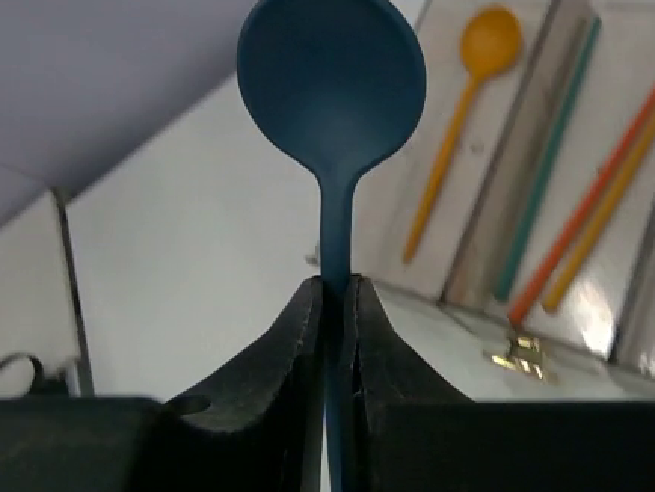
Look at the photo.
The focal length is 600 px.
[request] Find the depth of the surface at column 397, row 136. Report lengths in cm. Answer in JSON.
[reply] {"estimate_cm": 13.6}
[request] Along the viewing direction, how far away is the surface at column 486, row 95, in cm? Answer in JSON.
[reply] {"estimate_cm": 37.6}
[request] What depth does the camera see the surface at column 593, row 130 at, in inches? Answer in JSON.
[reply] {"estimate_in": 13.1}
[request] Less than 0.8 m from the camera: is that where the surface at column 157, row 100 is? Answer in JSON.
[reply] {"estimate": true}
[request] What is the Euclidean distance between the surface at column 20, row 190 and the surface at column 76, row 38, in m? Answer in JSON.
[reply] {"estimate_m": 0.180}
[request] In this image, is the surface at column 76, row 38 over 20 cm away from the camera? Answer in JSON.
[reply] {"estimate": true}
